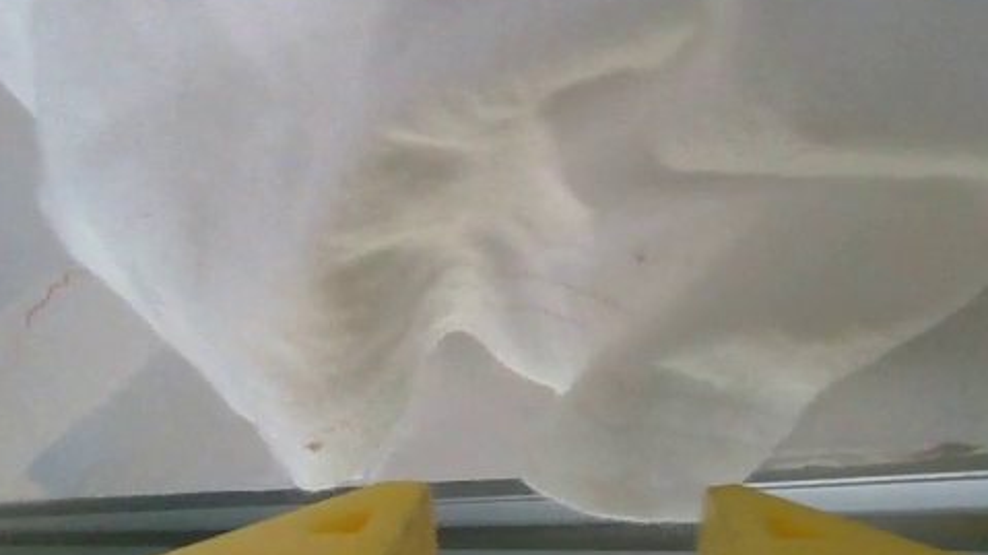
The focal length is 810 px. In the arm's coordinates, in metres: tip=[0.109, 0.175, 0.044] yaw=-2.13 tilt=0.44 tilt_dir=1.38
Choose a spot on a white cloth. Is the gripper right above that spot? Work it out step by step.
White cloth: at (665, 69)
Spot straight below the gripper: (612, 435)
Error right in the picture ≈ 0.000 m
Error up in the picture ≈ 0.046 m
Picture right, in the arm's axes = (cos(yaw), sin(yaw)) = (cos(-2.13), sin(-2.13)) = (-0.531, -0.848)
Picture up, in the arm's axes = (-sin(yaw), cos(yaw)) = (0.848, -0.531)
Move = error right × picture right + error up × picture up = 0.000 × (-0.531, -0.848) + 0.046 × (0.848, -0.531) = (0.039, -0.024) m
Goal = tip + move = (0.109, 0.175) + (0.039, -0.024) = (0.148, 0.151) m
Length of the move = √(0.039² + (-0.024)²) = 0.046 m
Lined up (within 0.02 m)? 0.046 ≥ 0.02, so no
